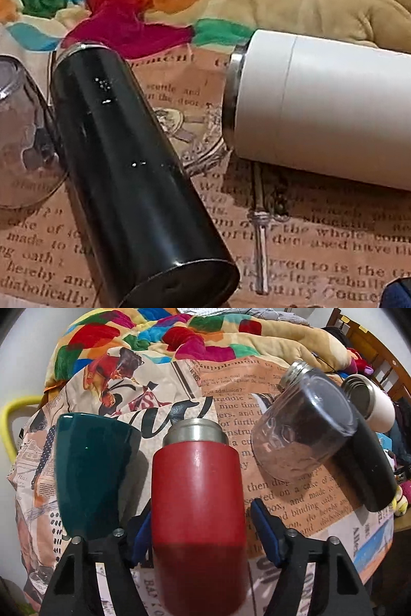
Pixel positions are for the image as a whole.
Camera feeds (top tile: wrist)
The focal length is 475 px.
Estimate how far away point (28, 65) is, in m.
0.564
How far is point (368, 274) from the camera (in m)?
0.243
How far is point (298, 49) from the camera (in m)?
0.259
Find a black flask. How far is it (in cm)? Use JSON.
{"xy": [138, 188], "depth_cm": 22.8}
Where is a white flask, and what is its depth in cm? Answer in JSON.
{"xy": [345, 119], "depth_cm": 24.5}
